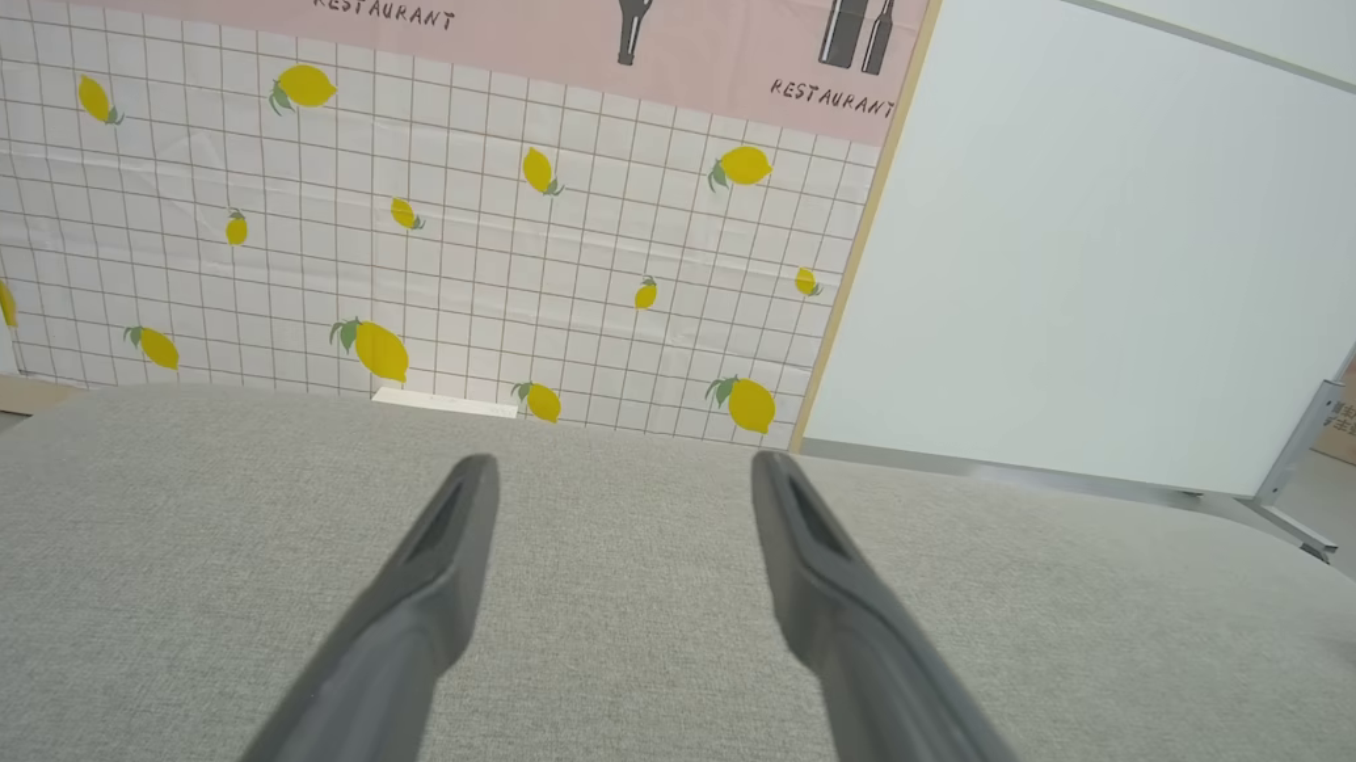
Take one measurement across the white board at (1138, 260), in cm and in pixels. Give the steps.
Physical size ≈ 73.9 cm
Edges: (1070, 471), (1207, 48)
Size in pixels = sqrt((1207 - 1070)^2 + (471 - 48)^2) = 445 px
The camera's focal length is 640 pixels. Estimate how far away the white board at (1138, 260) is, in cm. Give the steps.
Depth = focal length * physical size / size in pixels = 640 * 73.9 / 445 = 106.3 cm
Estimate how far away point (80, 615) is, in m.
0.27
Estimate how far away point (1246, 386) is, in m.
1.17
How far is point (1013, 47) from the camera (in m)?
0.91
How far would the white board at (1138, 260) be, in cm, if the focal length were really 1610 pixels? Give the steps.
Depth = focal length * physical size / size in pixels = 1610 * 73.9 / 445 = 267.4 cm
